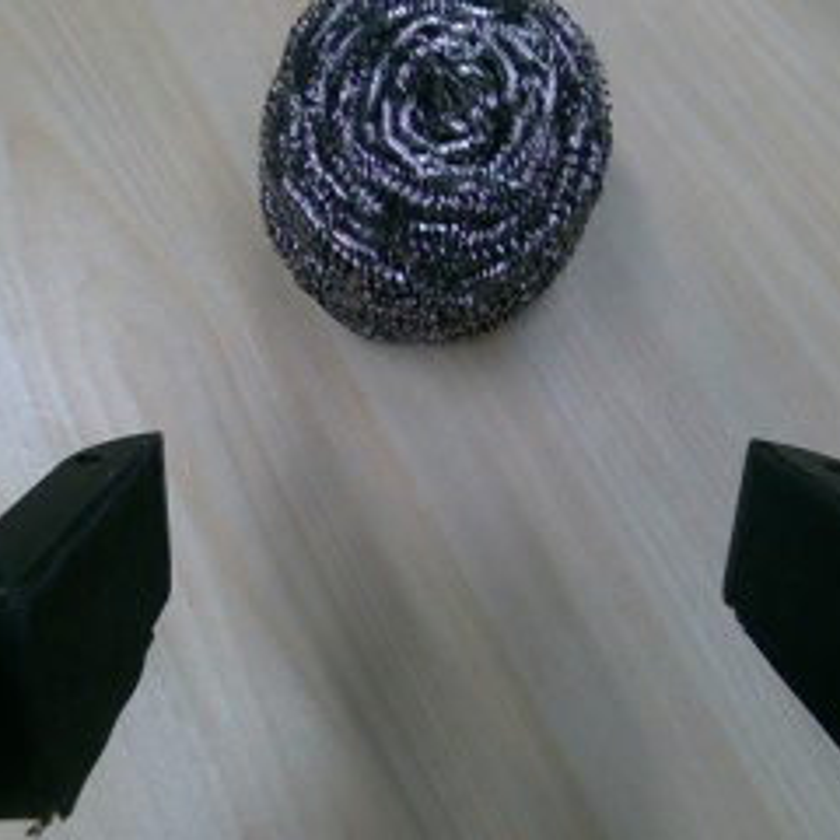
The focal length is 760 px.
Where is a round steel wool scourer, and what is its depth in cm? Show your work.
Position in the image: (435, 159)
Endpoints: (260, 171), (603, 171)
Size in pixels = 603 - 260 = 343 px
Actual size ≈ 5.6 cm
Distance = focal length · actual size / size in pixels = 760 · 5.6 / 343 = 12.4 cm
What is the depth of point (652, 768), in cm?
13.5
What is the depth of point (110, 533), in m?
0.078
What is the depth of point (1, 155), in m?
0.158
